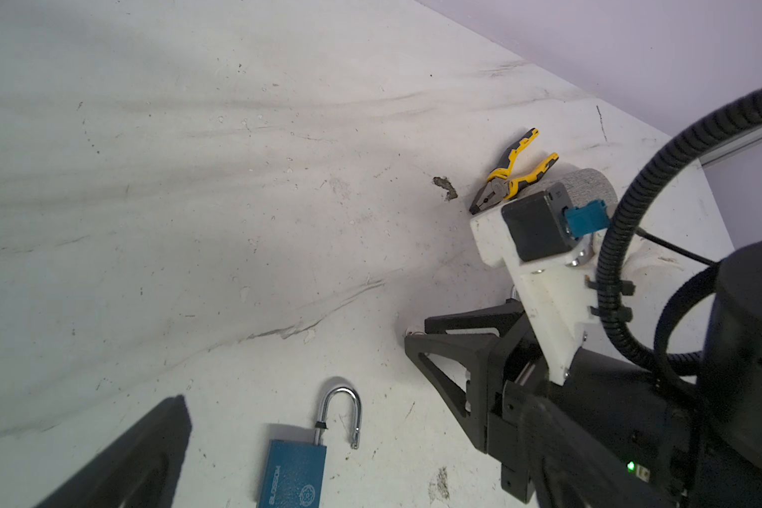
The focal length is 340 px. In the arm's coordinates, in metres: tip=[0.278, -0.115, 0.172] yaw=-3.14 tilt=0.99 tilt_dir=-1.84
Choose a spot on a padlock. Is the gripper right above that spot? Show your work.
Padlock: at (295, 460)
Going straight down, the gripper lands at: (264, 417)
Error right in the image ≈ 0.019 m
Error up in the image ≈ -0.021 m
Image right, in the arm's axes = (cos(yaw), sin(yaw)) = (cos(-3.14), sin(-3.14)) = (-1.000, -0.002)
Image up, in the arm's axes = (-sin(yaw), cos(yaw)) = (0.002, -1.000)
Move = error right * image right + error up * image up = 0.019 * (-1.000, -0.002) + (-0.021) * (0.002, -1.000) = (-0.019, 0.021) m
New position = tip + move = (0.278, -0.115) + (-0.019, 0.021) = (0.259, -0.094) m
Length of the move = sqrt((-0.019)^2 + 0.021^2) = 0.028 m
Lined up (within 0.02 m)? 0.028 >= 0.02, so no
